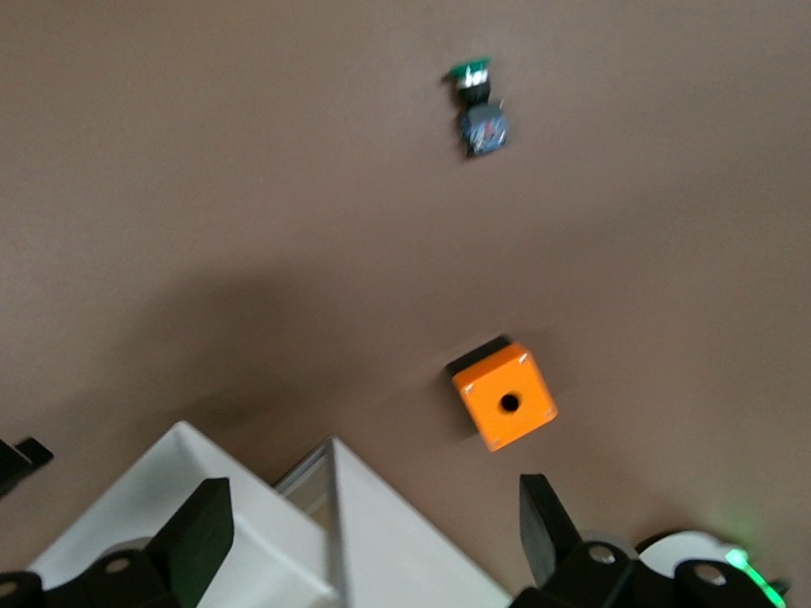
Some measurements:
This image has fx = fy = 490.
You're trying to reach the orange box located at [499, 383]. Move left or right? Right
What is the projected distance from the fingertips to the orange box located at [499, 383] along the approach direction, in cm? Roughly 29.6 cm
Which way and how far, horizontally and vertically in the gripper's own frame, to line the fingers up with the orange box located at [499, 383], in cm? Right 10.0 cm; down 4.8 cm
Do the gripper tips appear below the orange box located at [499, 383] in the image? Yes
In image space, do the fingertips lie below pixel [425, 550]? No
